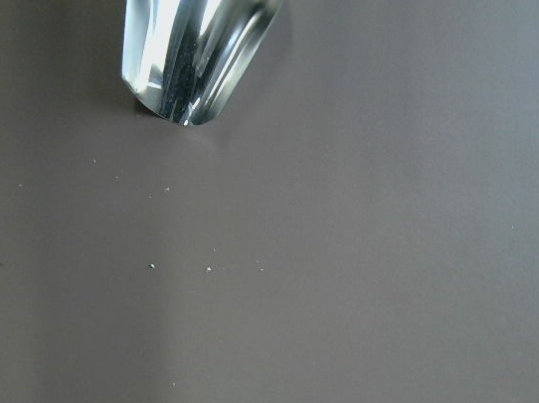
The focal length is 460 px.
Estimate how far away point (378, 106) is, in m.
0.324
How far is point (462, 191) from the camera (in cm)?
33.1
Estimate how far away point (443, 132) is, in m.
0.327
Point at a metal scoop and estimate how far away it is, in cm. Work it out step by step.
Pixel: (194, 51)
Edge pixels: (121, 63), (250, 63)
Size in the image = 250 - 121 = 129 px
True size ≈ 8.2 cm
Depth = focal length · true size / size in the image = 460 · 8.2 / 129 = 29.2 cm
